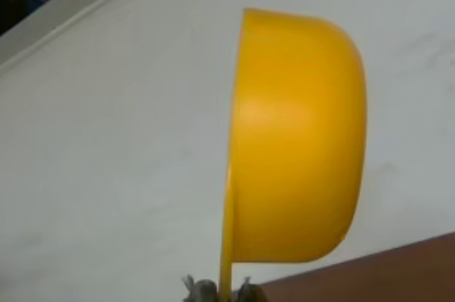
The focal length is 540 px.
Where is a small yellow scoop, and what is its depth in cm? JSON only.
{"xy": [299, 97], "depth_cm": 10.1}
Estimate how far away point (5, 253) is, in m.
0.707
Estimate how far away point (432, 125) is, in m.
0.467
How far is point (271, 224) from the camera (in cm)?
10.2
